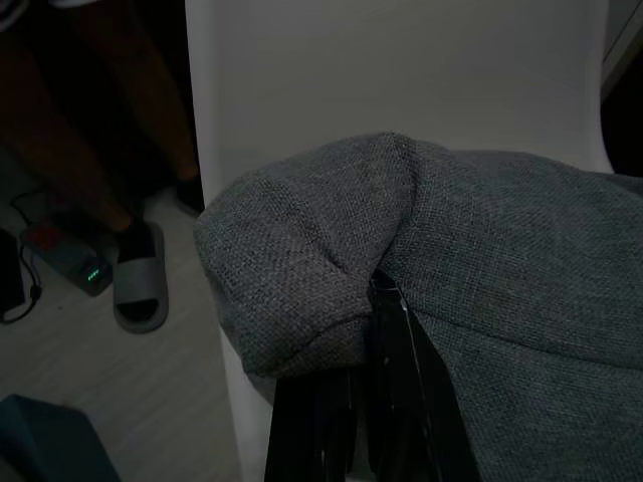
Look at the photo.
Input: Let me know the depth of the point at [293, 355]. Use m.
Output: 0.069
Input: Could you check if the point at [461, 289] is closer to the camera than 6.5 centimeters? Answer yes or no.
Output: no
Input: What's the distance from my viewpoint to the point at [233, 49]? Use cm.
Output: 31.2
